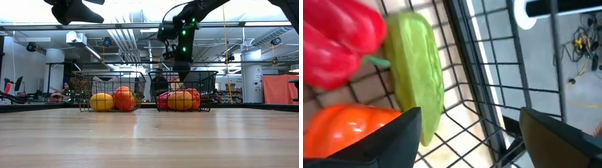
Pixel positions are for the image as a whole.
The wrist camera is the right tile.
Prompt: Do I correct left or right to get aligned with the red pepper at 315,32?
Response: Left!

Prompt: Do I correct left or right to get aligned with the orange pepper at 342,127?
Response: Left!

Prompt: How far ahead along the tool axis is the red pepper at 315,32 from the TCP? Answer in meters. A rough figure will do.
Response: Around 0.03 meters to go.

